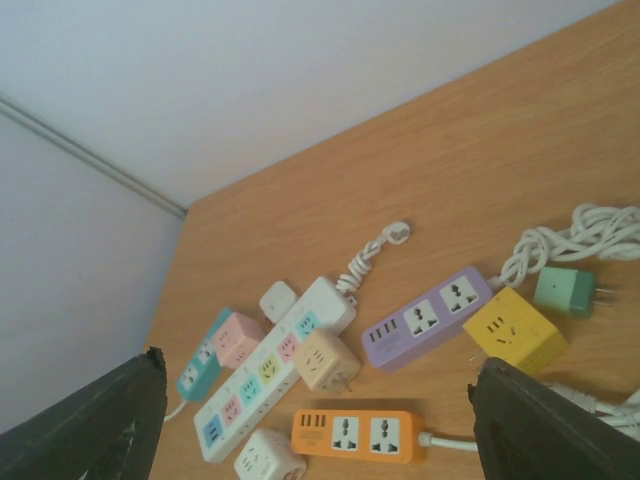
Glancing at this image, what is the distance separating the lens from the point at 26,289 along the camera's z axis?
0.75m

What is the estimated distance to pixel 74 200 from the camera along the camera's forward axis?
0.85 meters

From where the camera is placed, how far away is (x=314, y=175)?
2.439 feet

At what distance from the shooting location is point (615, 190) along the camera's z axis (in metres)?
0.40

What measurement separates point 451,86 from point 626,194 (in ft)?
1.04

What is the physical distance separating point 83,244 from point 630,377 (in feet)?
3.07

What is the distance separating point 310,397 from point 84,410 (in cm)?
48.9

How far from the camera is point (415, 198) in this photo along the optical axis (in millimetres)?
565

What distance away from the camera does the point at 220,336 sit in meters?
0.60

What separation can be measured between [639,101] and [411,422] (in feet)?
1.40

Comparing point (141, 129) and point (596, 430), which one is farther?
point (141, 129)

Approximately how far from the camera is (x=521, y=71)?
549 millimetres

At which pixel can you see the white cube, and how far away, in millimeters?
(268, 459), 447 millimeters

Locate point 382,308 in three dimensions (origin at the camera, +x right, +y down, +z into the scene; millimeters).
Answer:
(85, 93, 513)

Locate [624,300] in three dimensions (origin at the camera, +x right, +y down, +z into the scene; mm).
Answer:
(280, 58, 355)

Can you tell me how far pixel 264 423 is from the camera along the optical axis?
21.54 inches

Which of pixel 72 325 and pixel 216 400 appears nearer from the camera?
pixel 216 400

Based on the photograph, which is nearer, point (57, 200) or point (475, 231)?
point (475, 231)
